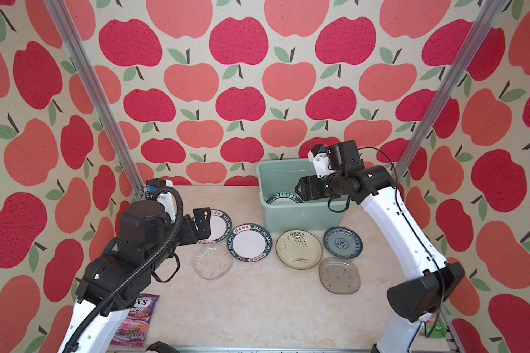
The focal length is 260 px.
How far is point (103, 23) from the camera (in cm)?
77.5
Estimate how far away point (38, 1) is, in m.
0.693
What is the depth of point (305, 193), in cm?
72.7
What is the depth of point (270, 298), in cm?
90.2
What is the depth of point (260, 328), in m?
0.843
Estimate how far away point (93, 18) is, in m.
0.766
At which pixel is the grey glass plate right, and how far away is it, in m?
(337, 274), 0.955 m
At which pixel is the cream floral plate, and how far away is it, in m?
(300, 250), 1.016 m
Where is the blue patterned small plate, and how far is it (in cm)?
(341, 241), 104.2 cm
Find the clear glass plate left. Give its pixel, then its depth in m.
(215, 261), 0.991 m
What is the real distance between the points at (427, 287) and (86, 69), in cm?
109.0
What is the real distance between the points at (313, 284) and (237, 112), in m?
0.698
